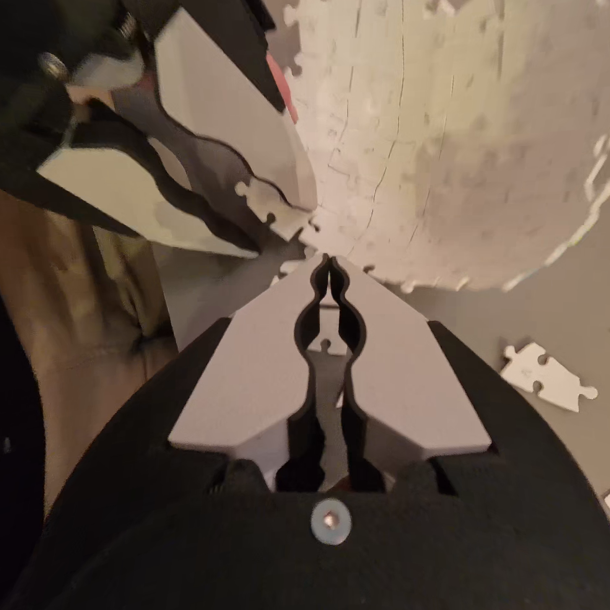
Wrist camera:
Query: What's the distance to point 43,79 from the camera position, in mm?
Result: approximately 95mm
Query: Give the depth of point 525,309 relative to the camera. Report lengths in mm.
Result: approximately 170mm
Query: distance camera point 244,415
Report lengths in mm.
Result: approximately 71mm
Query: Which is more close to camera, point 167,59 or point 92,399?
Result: point 167,59
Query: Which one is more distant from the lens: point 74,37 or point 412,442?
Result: point 74,37
